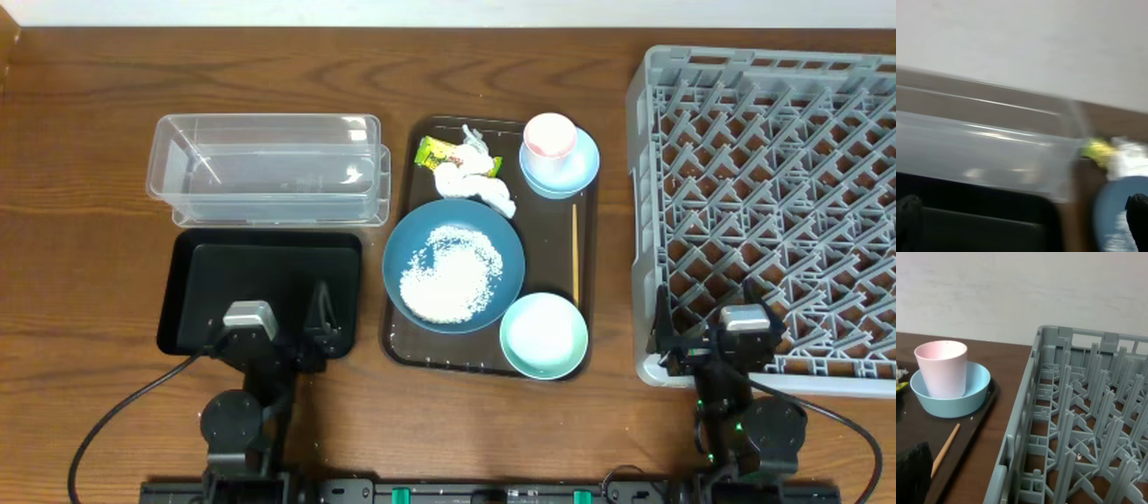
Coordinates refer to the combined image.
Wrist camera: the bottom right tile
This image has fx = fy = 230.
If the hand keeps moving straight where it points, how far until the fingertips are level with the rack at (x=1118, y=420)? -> 5.0 in
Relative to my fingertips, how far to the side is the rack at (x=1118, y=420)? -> right: 3.3 in
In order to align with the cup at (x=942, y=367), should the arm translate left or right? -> left
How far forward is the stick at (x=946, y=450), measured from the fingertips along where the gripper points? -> 5.9 in
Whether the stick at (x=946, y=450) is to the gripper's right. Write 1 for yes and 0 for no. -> 0
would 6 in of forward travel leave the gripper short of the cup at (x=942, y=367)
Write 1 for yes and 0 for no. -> 1
